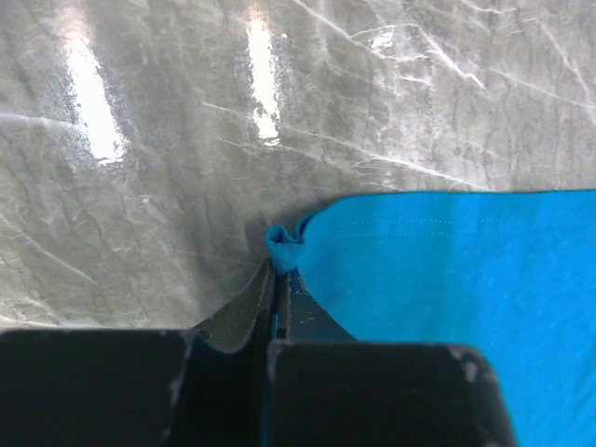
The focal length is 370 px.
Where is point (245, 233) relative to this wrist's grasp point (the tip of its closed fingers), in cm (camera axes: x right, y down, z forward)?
(-1.6, -1.5, 0.5)

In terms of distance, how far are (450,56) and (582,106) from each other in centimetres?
8.2

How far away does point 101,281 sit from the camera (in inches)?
5.74

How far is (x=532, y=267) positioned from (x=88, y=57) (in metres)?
0.232

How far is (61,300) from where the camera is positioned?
144 millimetres

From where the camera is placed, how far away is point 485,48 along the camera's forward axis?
157 millimetres

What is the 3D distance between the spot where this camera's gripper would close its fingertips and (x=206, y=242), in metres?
0.033

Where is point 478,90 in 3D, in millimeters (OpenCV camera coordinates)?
(82, -61, 162)

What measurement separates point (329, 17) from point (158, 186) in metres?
0.092

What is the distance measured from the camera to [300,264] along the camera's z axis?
0.534 ft

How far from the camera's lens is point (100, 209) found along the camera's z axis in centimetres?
13.7

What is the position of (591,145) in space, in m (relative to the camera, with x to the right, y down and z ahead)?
(0.155, -0.042, 0.189)

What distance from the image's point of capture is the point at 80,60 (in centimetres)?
12.2

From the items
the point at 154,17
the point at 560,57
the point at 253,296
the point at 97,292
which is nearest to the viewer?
the point at 253,296

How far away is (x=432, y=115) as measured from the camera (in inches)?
6.31

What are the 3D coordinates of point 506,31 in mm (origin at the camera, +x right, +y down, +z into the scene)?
(91, -85, 157)

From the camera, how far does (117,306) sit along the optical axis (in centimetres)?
15.0

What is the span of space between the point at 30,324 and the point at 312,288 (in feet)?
0.383

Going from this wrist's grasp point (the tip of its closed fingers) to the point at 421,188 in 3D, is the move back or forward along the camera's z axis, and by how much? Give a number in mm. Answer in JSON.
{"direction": "forward", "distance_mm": 21}

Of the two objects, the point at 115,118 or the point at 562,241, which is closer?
the point at 115,118

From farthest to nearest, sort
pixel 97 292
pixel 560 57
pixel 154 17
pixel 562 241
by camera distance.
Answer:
pixel 562 241
pixel 560 57
pixel 97 292
pixel 154 17

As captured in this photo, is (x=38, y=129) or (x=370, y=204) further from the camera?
(x=370, y=204)

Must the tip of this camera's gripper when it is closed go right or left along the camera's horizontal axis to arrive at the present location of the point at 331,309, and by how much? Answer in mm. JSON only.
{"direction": "right", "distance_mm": 23}

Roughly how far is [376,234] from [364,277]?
0.022 metres

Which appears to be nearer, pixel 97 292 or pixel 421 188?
pixel 97 292

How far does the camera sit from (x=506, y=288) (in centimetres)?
20.2
